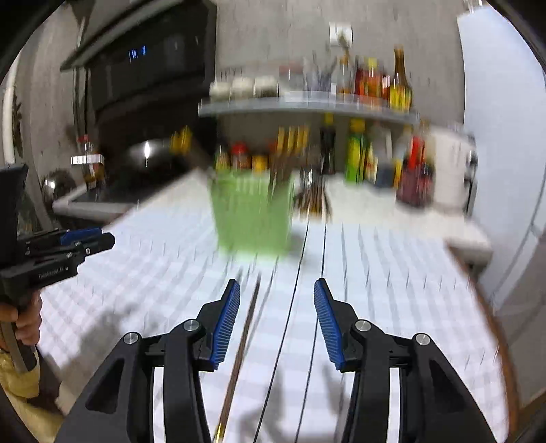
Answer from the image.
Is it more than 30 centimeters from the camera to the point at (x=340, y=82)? Yes
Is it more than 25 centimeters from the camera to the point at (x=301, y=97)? Yes
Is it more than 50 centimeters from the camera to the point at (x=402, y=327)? No
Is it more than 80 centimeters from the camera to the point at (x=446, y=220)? No
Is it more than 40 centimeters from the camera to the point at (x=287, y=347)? No
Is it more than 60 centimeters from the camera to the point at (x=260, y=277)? No
